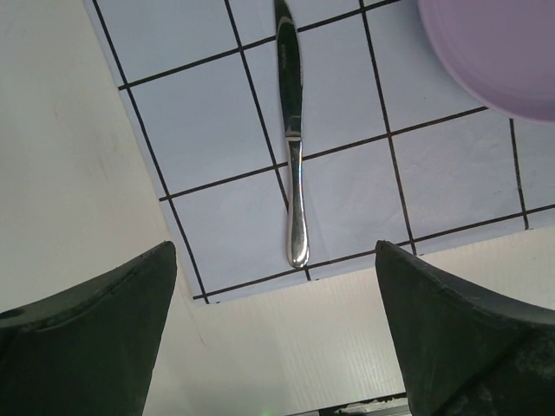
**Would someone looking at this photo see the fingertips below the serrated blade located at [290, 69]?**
yes

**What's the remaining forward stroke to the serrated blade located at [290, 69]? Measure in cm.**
about 14 cm

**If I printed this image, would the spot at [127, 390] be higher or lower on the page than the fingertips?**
lower

